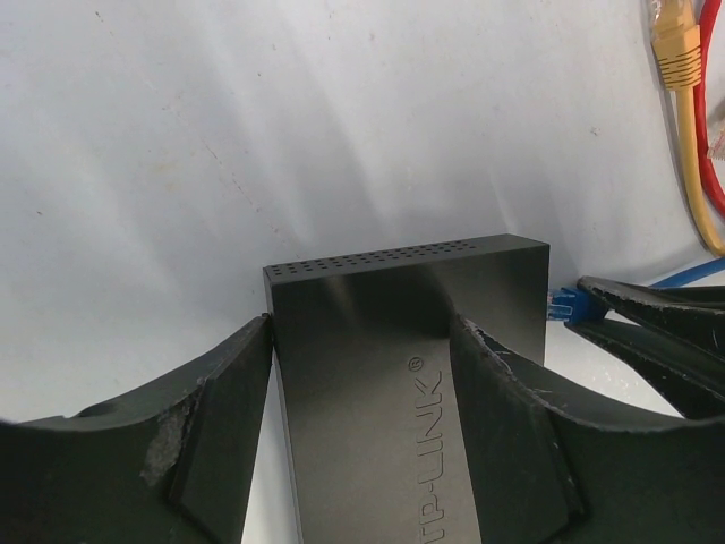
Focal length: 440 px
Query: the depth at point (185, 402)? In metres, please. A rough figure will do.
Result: Looks like 0.08 metres.
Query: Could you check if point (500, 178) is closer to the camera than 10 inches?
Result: Yes.
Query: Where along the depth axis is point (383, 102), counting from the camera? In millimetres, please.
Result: Its depth is about 152 millimetres.
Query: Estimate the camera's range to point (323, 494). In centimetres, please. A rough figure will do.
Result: About 15 centimetres from the camera.
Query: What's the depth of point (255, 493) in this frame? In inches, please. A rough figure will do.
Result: 7 inches.
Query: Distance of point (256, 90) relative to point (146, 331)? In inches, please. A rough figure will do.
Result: approx 3 inches
